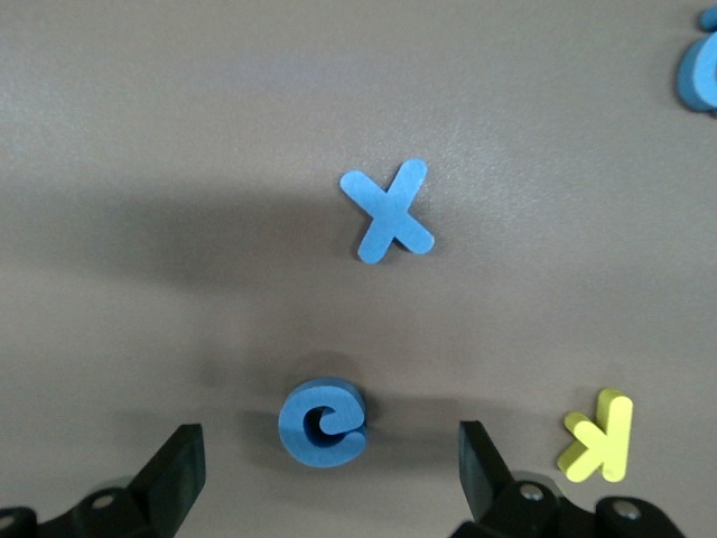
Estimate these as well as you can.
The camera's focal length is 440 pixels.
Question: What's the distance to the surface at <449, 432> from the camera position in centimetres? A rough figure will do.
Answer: 16 cm

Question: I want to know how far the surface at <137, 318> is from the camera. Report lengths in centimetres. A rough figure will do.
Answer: 15 cm

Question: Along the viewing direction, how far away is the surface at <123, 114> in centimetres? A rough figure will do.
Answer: 14 cm

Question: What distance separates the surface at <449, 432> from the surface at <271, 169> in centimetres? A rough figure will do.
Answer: 11 cm

